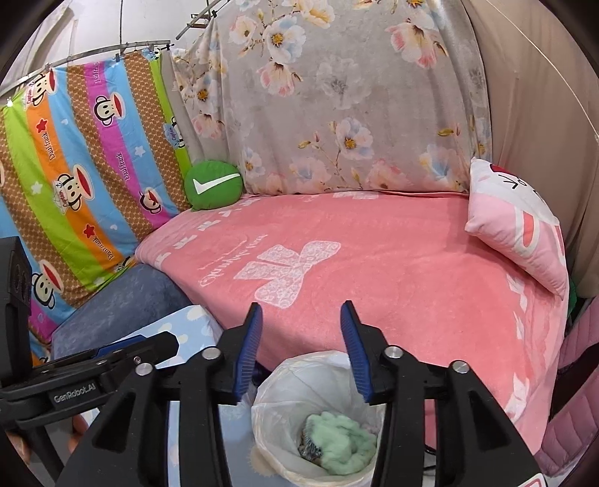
Between the spot at pixel [224, 187] and the spot at pixel [499, 261], the nearer to the camera turns out to be the spot at pixel [499, 261].
Seen from the camera, the spot at pixel [303, 153] lies at a depth of 96.8 cm.
The distance from the camera to the spot at pixel [140, 127] is 88.2 cm.
Of the spot at pixel [188, 72] and the spot at pixel [489, 212], the lower depth value goes to the spot at pixel [489, 212].
